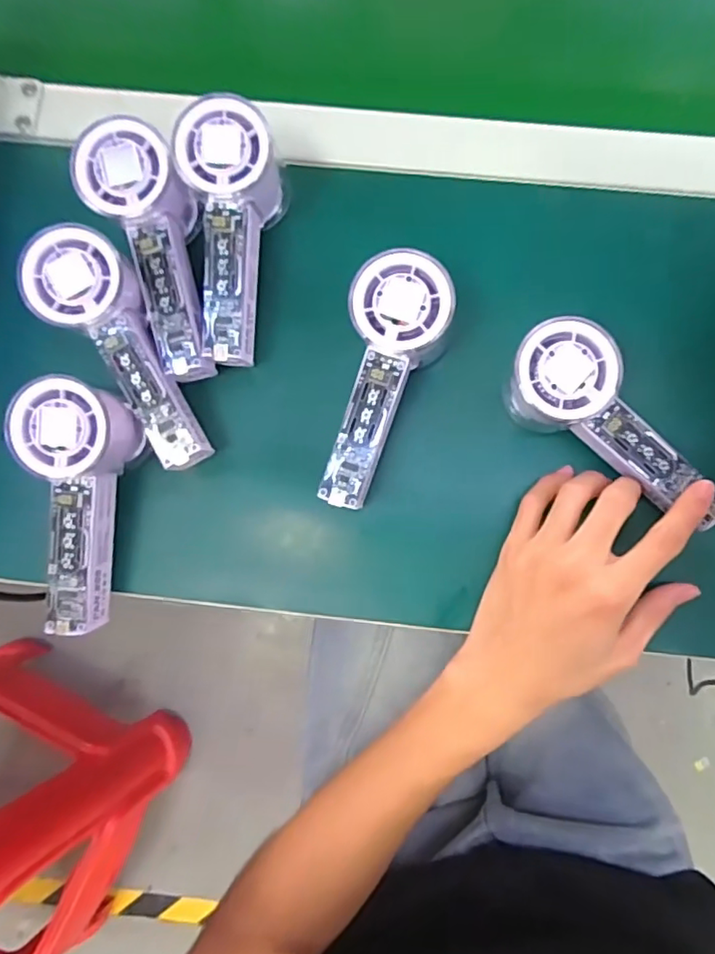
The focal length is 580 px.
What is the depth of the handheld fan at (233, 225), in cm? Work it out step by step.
Edges: (209, 94), (252, 365)
Real span ≈ 17.0 cm
Span in pixels = √((252 − 209)² + (365 − 94)²) = 274 px
Distance = focal length × real span ÷ span in pixels = 580 × 17.0 ÷ 274 = 36.0 cm
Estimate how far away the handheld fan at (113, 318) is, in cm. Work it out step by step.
Edges: (31, 238), (213, 453)
Real span ≈ 17.1 cm
Span in pixels = √((213 − 31)² + (453 − 238)²) = 282 px
Distance = focal length × real span ÷ span in pixels = 580 × 17.1 ÷ 282 = 35.2 cm
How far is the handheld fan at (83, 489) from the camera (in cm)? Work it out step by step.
Edges: (51, 374), (103, 625)
Real span ≈ 15.3 cm
Span in pixels = √((103 − 51)² + (625 − 374)²) = 256 px
Distance = focal length × real span ÷ span in pixels = 580 × 15.3 ÷ 256 = 34.7 cm
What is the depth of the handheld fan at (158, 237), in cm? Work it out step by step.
Edges: (93, 123), (217, 371)
Real span ≈ 17.2 cm
Span in pixels = √((217 − 93)² + (371 − 123)²) = 277 px
Distance = focal length × real span ÷ span in pixels = 580 × 17.2 ÷ 277 = 36.0 cm
